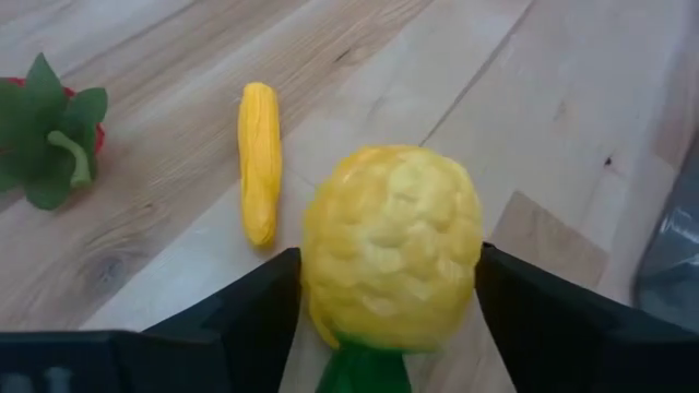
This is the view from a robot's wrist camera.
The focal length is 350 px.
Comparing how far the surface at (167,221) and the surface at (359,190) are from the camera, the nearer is the surface at (359,190).
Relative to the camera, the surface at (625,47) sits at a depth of 0.220 meters.
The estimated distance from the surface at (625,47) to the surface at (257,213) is 0.250 meters.
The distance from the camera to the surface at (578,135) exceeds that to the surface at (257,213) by 0.063 meters.
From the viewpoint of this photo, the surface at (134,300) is 0.103 meters away.
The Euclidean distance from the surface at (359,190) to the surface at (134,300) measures 0.074 meters.
